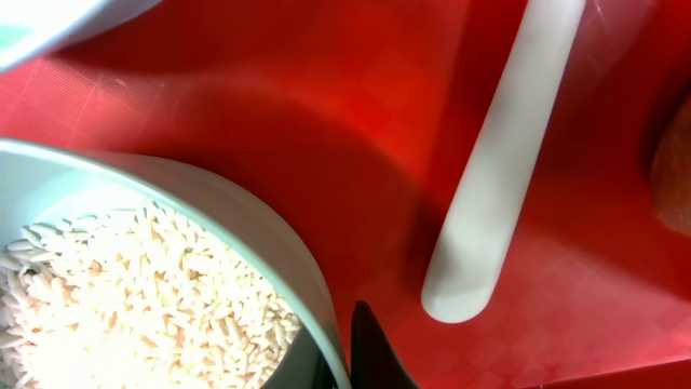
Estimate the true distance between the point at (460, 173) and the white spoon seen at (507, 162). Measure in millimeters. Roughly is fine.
15 millimeters

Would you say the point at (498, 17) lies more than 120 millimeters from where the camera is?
no

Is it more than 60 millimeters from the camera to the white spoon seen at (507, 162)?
yes

